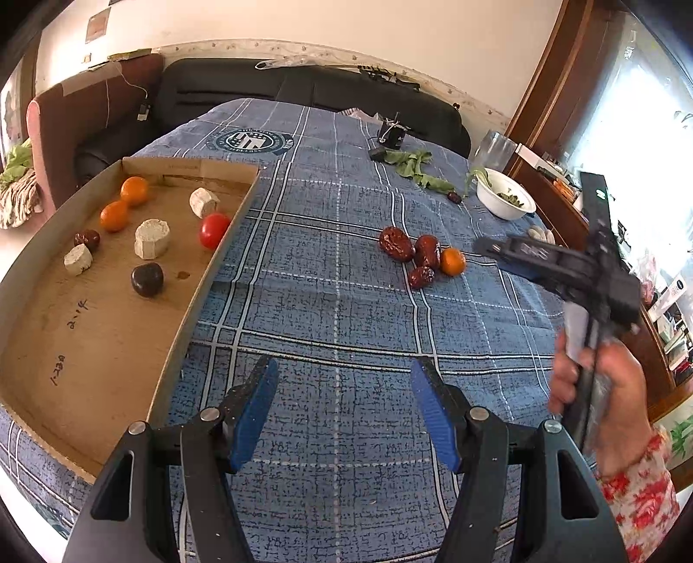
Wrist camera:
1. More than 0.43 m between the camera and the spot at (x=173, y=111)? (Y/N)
Y
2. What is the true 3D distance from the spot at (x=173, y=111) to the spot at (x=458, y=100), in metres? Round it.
1.68
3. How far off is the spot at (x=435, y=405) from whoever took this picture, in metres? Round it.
0.08
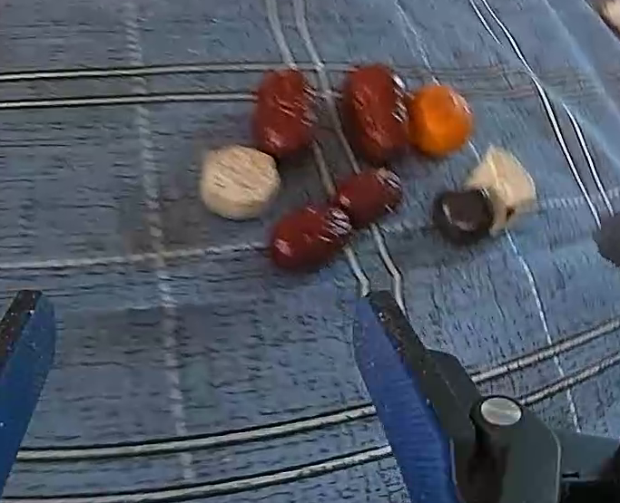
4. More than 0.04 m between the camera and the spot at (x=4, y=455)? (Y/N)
Y
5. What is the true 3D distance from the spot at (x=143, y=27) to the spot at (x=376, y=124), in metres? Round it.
0.12
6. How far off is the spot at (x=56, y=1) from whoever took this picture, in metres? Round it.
0.23
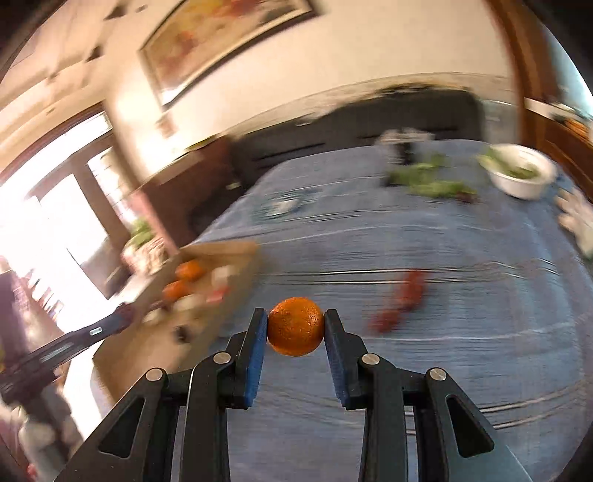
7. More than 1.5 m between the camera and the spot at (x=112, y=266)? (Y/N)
Y
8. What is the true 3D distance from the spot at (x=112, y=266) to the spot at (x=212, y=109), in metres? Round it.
2.47
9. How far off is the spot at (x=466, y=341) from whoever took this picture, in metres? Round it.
0.15
